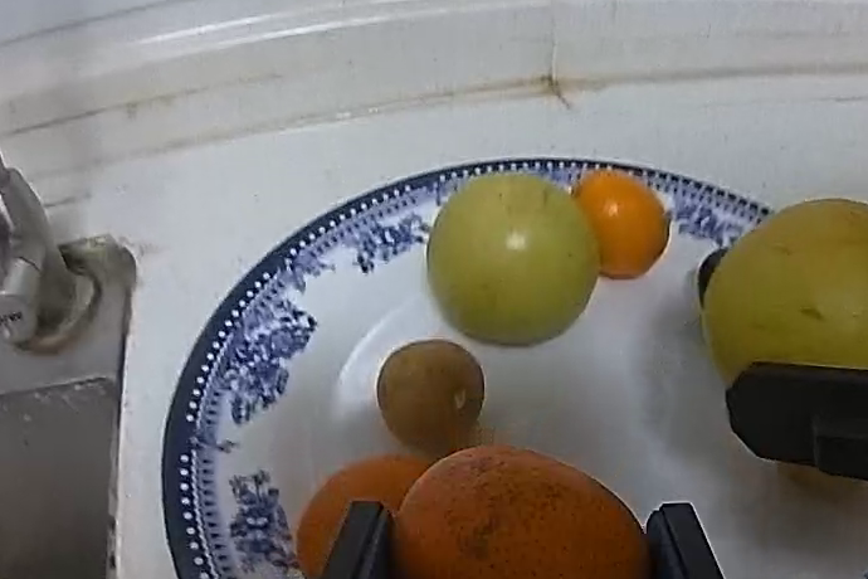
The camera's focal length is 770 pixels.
The blue-patterned plate located at 273,405: which way does the green fruit located at 511,258 have to move to get there, right or left?
a: left b: right
-> a
In the robot's view, is the green fruit located at 511,258 wider than 1 inch?
a: Yes b: No
-> a
Which vertical direction in the frame gets the green fruit located at 511,258 over to the blue-patterned plate located at 273,405?
a: down b: up
-> a
